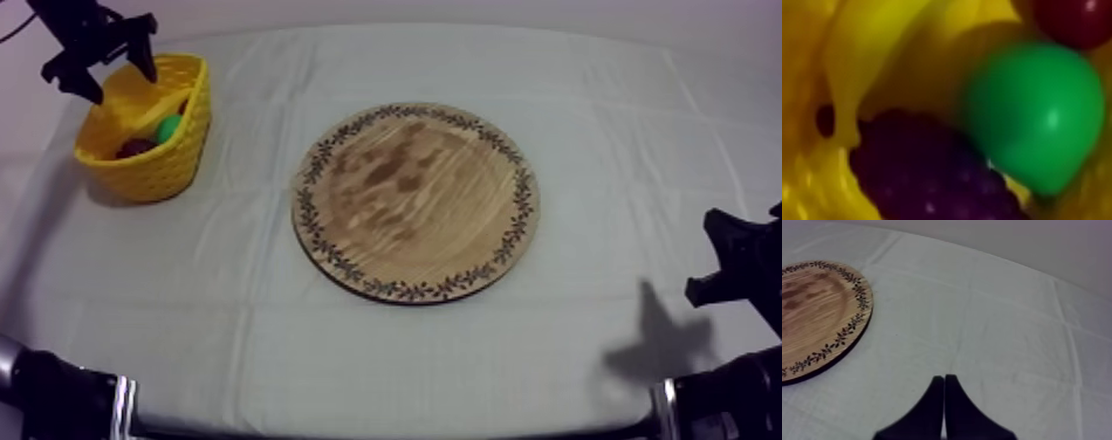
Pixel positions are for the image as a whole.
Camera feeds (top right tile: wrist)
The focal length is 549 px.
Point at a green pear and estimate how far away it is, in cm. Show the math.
Location: (1033, 113)
Edge pixels: (976, 70), (1093, 148)
Apparent size = sqrt((1093 - 976)**2 + (148 - 70)**2) = 141 px
Physical size ~ 6.6 cm
Distance = focal length * physical size / apparent size = 549 * 6.6 / 141 = 25.7 cm
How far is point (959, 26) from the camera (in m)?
0.274
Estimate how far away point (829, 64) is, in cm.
24.6
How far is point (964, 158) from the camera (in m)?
0.245
